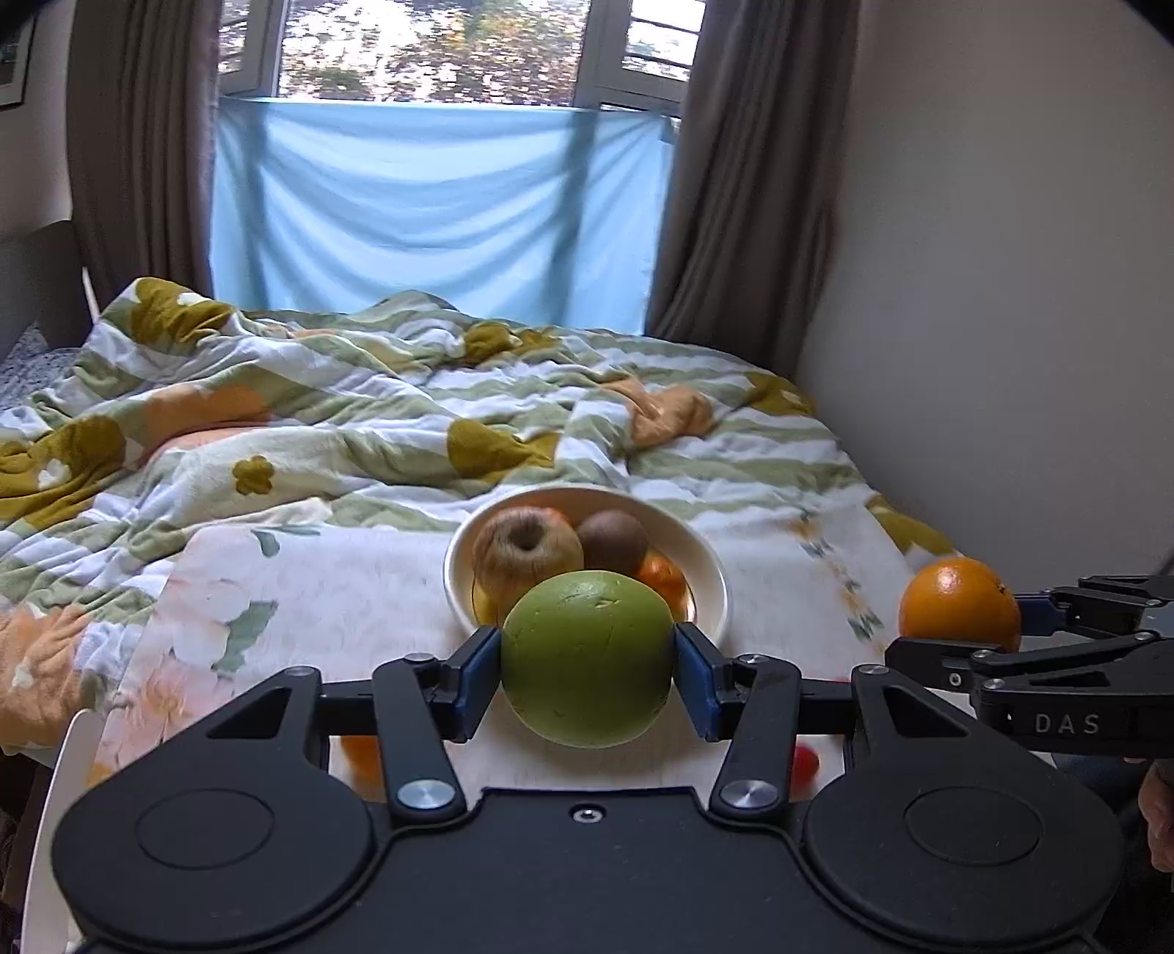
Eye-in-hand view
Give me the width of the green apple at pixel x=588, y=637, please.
Approx. 4.1cm.
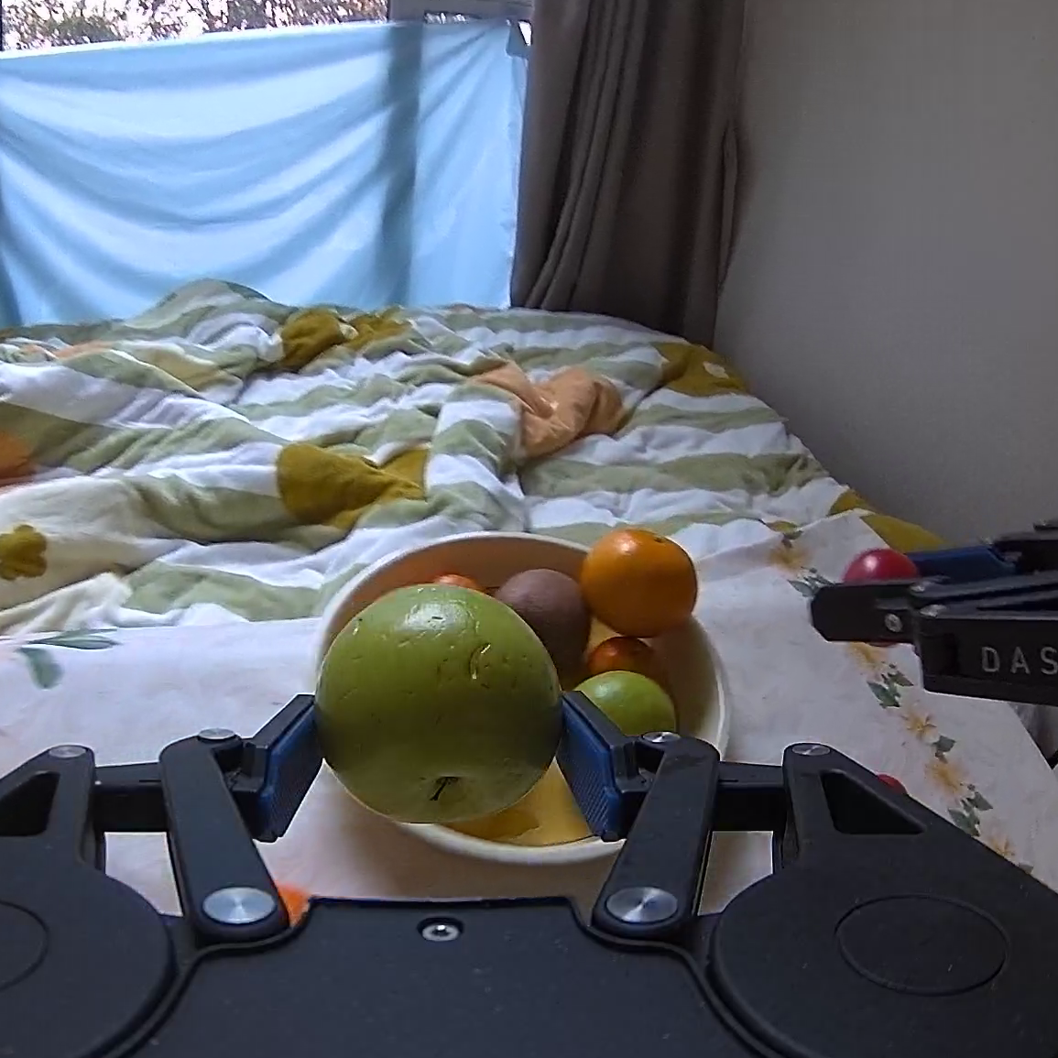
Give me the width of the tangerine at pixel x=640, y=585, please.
Approx. 5.8cm.
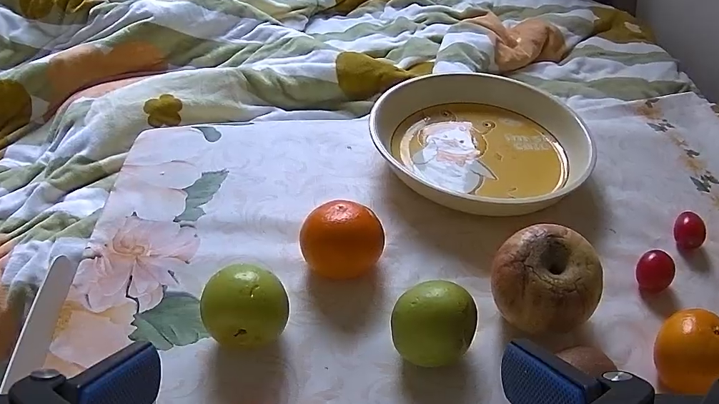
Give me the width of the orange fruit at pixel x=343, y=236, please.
Approx. 5.5cm.
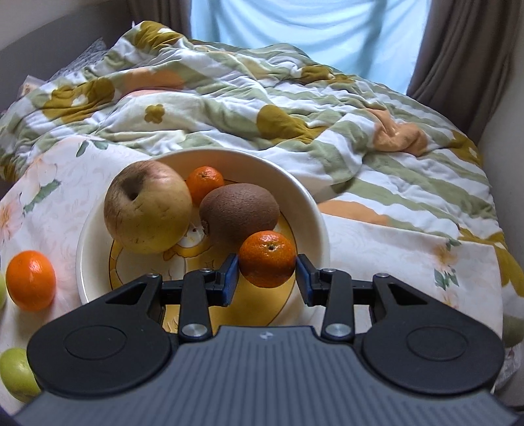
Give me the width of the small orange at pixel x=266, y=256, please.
Approx. 3.1cm.
